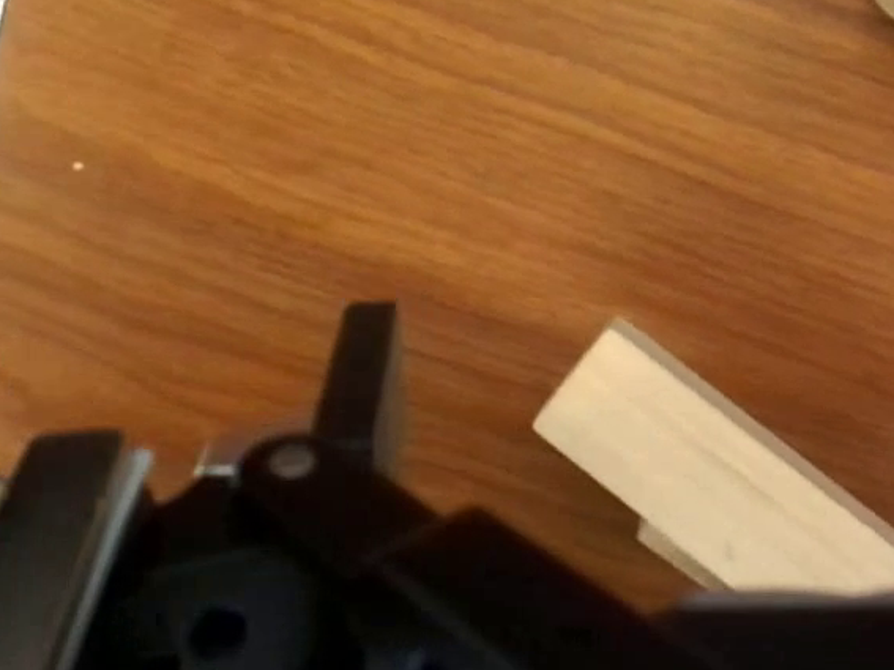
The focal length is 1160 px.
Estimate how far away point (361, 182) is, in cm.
30.1
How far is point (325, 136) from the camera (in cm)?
30.1
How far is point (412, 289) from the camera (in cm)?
30.1
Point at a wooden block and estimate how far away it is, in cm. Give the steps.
Location: (763, 522)
Edge pixels: (690, 563), (783, 444)
Size in pixels = √((783 − 690)² + (563 − 444)²) = 151 px
True size ≈ 3.2 cm
Distance = focal length × true size / size in pixels = 1160 × 3.2 / 151 = 24.6 cm
